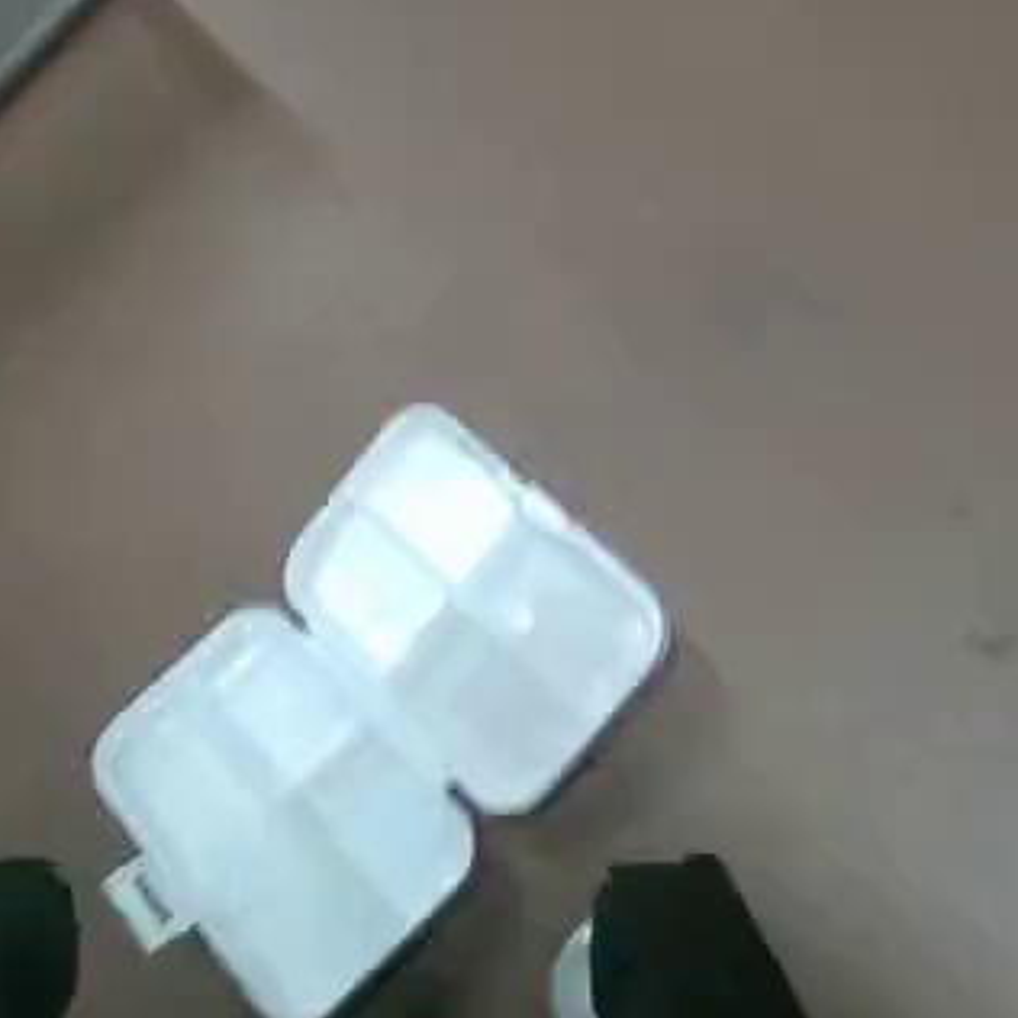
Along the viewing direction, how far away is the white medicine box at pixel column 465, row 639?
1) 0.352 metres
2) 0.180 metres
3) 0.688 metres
1
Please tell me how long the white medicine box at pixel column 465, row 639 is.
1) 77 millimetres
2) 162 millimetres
2
